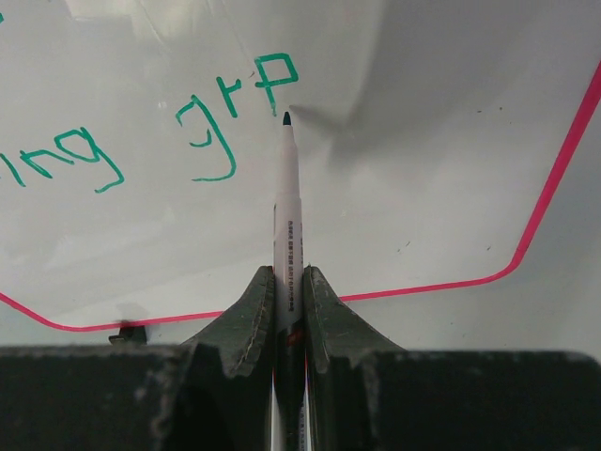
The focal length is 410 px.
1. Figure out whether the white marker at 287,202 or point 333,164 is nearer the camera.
The white marker at 287,202 is in front.
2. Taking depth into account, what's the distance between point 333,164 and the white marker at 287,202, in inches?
Roughly 1.9 inches.
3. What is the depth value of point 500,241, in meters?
0.233 meters.
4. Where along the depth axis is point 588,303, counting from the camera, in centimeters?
I'd estimate 29.4 centimeters.
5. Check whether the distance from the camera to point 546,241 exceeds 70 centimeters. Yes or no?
No
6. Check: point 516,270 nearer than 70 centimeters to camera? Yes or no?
Yes
